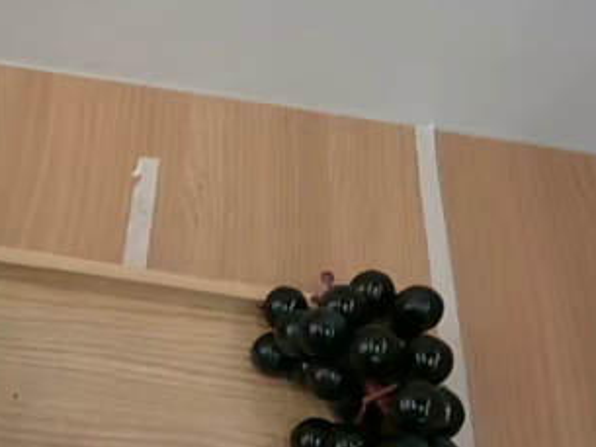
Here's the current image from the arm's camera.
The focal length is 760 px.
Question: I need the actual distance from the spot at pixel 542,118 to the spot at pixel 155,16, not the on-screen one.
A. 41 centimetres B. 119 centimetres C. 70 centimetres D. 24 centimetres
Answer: D. 24 centimetres

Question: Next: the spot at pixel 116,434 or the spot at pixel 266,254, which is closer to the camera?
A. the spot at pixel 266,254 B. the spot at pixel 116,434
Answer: B. the spot at pixel 116,434

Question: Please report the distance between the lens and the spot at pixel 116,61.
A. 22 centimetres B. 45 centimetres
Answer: B. 45 centimetres

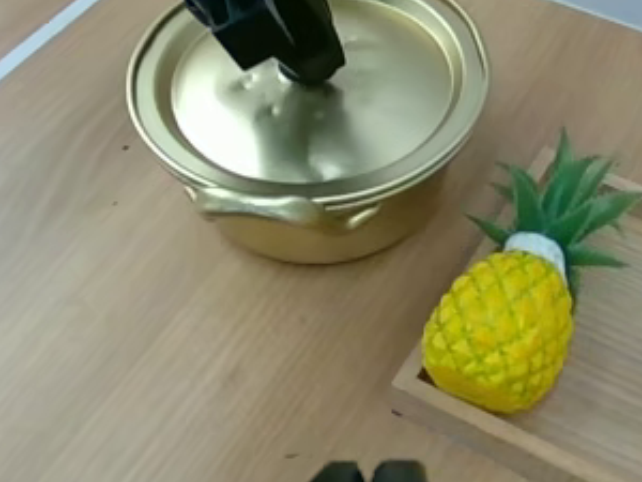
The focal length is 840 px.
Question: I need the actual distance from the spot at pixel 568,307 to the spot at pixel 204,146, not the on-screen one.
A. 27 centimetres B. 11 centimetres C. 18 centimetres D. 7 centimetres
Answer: C. 18 centimetres

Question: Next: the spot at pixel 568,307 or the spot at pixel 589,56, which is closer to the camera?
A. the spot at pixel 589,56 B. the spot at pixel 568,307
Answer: B. the spot at pixel 568,307

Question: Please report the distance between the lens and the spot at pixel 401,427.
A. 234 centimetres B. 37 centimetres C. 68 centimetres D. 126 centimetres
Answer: B. 37 centimetres

